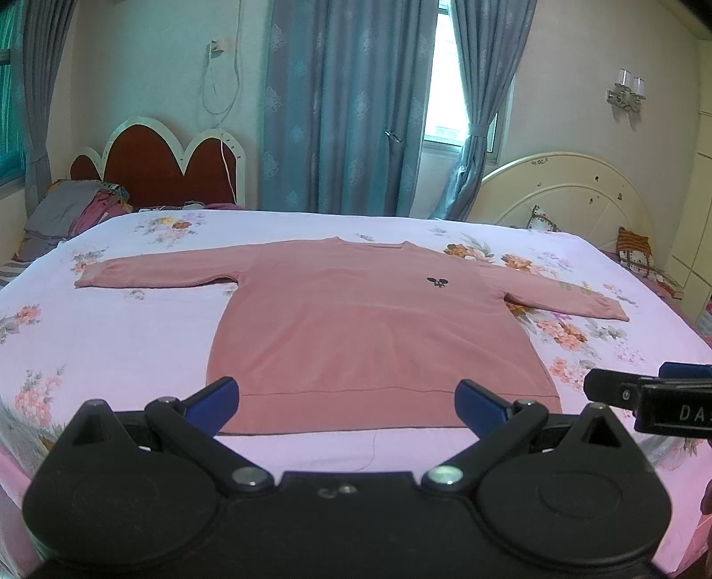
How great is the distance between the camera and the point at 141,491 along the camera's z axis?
0.047 meters

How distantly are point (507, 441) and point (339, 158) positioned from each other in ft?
5.771

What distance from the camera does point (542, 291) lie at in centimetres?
65.7

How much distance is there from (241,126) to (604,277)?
1846mm

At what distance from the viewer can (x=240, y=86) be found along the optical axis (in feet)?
4.841

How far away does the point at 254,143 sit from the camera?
5.383ft

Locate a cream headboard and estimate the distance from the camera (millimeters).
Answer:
(574, 192), 1627 millimeters

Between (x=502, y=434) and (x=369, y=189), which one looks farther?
(x=369, y=189)

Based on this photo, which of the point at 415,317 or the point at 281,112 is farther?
the point at 281,112

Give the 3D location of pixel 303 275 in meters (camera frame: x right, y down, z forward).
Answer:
(-0.088, -0.051, 0.618)

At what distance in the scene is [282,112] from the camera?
1.484m

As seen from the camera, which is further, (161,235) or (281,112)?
(281,112)

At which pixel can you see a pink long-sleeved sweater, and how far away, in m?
[370, 330], 0.482 m

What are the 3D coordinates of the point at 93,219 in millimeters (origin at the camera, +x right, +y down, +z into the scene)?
(-1373, -439, 1322)

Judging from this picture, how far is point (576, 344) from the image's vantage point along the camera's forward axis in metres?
0.495

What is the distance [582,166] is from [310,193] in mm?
1699

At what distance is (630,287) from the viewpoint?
28.83 inches

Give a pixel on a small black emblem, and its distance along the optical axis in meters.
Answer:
[437,282], 0.656 meters

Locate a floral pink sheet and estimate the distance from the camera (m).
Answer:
(111, 339), 0.397 m

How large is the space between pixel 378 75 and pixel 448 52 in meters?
0.413

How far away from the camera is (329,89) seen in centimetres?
141.9
